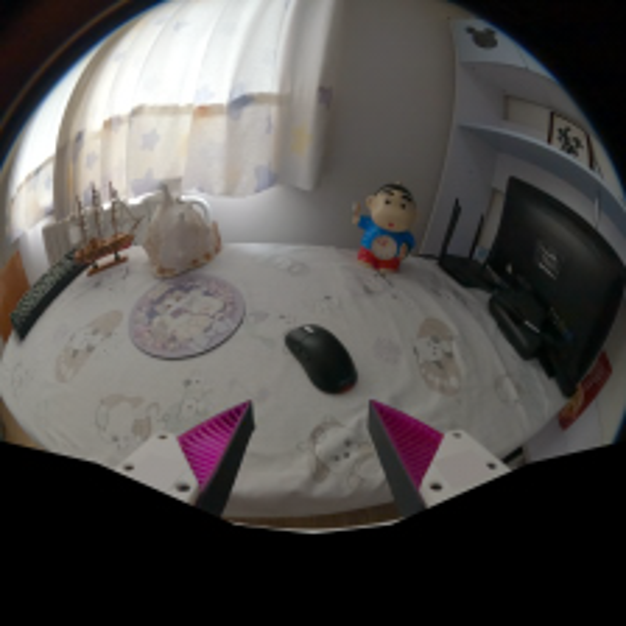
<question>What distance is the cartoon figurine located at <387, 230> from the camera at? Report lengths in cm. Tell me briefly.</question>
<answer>Estimated at 53.5 cm.</answer>
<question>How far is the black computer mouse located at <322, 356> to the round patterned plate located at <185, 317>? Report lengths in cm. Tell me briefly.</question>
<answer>I get 24.1 cm.</answer>
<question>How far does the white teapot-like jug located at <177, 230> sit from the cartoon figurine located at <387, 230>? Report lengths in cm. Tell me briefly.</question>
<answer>About 46.4 cm apart.</answer>
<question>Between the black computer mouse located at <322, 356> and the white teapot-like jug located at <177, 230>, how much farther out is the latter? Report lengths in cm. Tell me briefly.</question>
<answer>Roughly 9.7 cm.</answer>
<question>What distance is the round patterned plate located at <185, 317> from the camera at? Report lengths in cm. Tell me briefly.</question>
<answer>I'd estimate 37.7 cm.</answer>
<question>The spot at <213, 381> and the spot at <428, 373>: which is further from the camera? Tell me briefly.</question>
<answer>The spot at <428, 373>, it's more distant.</answer>
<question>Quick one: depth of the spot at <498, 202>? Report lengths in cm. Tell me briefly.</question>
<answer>Maybe 74.3 cm.</answer>
